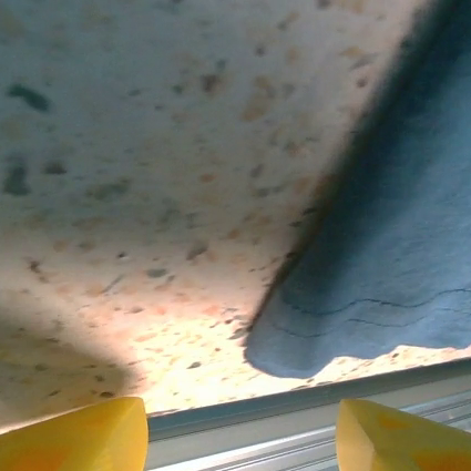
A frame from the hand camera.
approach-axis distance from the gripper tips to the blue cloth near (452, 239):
14 millimeters.
